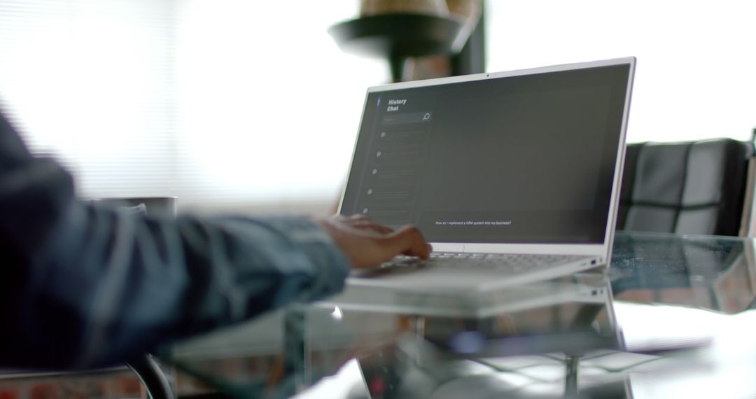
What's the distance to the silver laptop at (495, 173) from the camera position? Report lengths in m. 1.30 m
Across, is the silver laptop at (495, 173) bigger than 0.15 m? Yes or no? yes
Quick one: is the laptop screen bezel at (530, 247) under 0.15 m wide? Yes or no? no
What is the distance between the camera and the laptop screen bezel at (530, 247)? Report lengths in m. 1.23 m
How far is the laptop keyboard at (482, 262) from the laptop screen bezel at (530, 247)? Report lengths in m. 0.12 m
